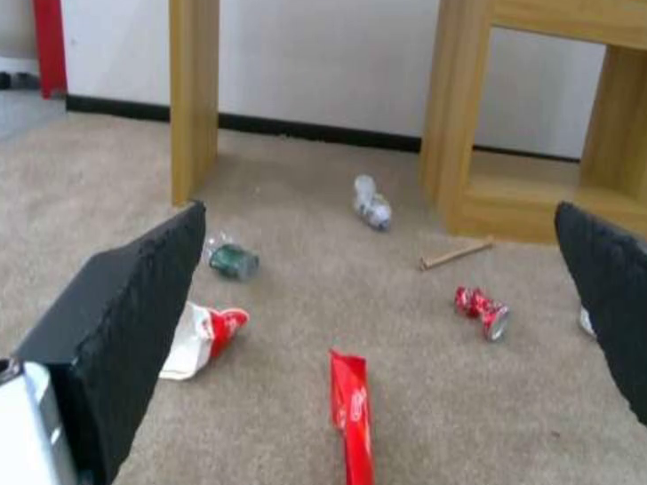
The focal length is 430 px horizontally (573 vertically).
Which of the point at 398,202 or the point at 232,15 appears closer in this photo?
the point at 398,202

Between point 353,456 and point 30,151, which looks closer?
point 353,456

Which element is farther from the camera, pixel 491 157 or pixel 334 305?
pixel 491 157

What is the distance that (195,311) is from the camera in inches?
23.16

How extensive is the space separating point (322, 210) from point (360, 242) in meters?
0.155

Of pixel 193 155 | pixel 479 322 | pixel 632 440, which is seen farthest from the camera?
pixel 193 155

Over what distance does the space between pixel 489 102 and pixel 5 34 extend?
6.085ft

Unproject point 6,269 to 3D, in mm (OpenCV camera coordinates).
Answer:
(-535, 34, 746)

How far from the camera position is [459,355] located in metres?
0.680

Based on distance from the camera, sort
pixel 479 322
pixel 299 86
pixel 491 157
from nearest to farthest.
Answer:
pixel 479 322 < pixel 491 157 < pixel 299 86

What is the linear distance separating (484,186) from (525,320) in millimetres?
363

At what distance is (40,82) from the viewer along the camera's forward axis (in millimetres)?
1774

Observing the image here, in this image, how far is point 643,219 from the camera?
104.1cm

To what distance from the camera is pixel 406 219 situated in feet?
3.591

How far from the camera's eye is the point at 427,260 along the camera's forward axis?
0.901 meters

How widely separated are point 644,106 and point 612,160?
0.503ft

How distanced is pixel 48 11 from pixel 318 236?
130.4 centimetres

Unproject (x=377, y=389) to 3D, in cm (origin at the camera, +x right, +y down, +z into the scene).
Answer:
(7.7, 15.6, 60.4)

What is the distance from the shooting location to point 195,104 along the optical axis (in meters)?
1.076

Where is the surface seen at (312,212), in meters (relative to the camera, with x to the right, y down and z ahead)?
(-0.025, -0.056, 1.064)

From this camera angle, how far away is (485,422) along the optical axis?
570mm

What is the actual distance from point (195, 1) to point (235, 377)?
70.9 centimetres

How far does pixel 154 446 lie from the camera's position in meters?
0.502
